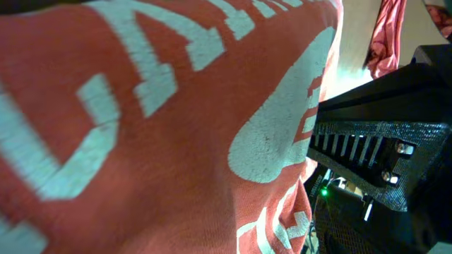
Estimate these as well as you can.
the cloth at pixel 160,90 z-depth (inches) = 2.4
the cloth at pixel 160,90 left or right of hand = left
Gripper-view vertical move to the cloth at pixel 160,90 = up
